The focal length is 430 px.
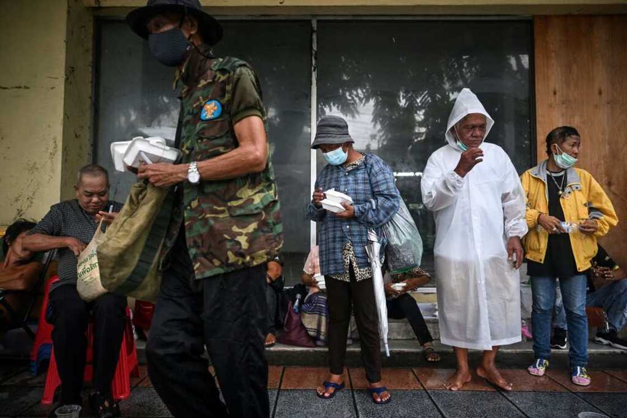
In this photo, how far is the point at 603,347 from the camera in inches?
152

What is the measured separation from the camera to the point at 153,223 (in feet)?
6.25

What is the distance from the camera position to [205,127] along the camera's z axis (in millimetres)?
1860

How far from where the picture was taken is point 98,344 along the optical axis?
2846 mm

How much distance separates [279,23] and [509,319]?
4.07 metres

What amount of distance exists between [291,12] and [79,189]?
124 inches

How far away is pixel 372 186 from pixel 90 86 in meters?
3.82

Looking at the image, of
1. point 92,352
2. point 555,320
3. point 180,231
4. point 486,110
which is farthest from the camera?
point 486,110

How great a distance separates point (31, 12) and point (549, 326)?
19.4ft

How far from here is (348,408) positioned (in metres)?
2.94

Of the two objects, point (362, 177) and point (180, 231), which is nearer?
point (180, 231)

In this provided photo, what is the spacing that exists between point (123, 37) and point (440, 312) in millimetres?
4756

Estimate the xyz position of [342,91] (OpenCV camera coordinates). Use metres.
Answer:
(0.35, -1.41, 5.19)

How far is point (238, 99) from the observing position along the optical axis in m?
1.81

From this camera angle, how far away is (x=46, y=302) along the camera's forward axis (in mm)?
3186

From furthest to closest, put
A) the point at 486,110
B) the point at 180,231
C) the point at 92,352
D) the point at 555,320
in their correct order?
the point at 486,110 → the point at 555,320 → the point at 92,352 → the point at 180,231

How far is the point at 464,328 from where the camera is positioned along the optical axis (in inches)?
130

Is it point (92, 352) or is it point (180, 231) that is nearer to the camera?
point (180, 231)

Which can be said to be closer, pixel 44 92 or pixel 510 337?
pixel 510 337

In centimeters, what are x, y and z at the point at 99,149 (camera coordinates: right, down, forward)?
(-257, -72, 520)

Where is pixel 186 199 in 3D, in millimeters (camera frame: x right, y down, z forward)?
(-542, -42, 1849)

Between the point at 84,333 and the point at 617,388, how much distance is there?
3.91 m

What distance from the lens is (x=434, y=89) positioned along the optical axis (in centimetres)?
518
